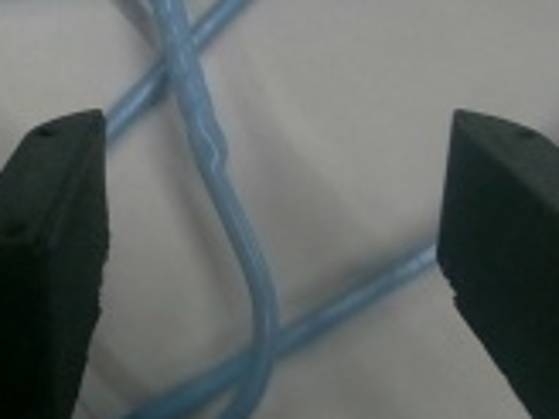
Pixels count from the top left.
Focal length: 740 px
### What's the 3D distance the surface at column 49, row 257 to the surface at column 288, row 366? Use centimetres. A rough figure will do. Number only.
8

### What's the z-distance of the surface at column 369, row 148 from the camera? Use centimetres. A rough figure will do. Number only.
15

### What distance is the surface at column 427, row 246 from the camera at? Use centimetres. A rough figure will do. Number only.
15

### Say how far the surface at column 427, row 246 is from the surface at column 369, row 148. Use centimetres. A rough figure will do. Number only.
2

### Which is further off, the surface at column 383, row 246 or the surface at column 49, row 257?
surface at column 383, row 246

